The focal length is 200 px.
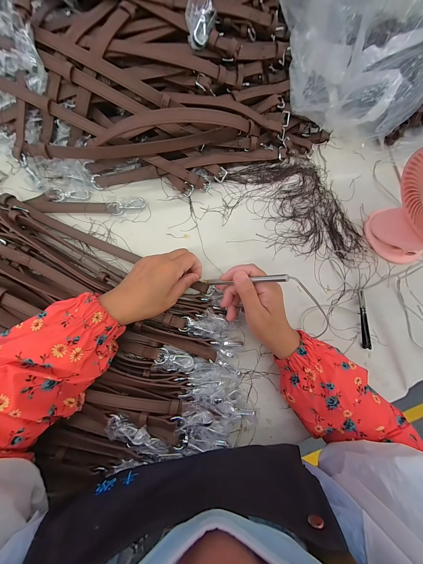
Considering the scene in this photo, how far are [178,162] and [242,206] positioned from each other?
128mm

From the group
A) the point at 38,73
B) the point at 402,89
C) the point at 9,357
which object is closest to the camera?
the point at 9,357

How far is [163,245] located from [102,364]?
7.58 inches

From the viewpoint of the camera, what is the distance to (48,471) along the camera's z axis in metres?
0.256

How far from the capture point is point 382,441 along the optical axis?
9.90 inches

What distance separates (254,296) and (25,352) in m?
0.250

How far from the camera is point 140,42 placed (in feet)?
0.908

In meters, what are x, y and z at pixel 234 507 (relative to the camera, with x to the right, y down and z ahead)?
(0.021, 0.208, 0.184)

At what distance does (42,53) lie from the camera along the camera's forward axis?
10.05 inches

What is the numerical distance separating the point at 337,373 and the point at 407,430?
0.374 ft

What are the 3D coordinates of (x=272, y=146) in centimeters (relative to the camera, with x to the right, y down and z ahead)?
(11.5, -25.6, 37.8)

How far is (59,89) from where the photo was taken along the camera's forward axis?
0.904ft

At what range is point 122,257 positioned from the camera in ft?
1.060

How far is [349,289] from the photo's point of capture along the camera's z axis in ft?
1.164

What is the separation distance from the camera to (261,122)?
32.7cm

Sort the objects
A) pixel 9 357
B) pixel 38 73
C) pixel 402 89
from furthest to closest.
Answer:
pixel 402 89 → pixel 38 73 → pixel 9 357

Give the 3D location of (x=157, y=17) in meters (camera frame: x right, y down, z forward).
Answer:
(-0.075, -0.365, 0.276)

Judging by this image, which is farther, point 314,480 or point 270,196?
point 270,196

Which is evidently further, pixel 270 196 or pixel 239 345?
pixel 270 196

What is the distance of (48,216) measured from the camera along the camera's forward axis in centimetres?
31.1

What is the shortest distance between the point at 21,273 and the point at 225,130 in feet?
1.204

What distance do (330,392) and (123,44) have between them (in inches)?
20.86
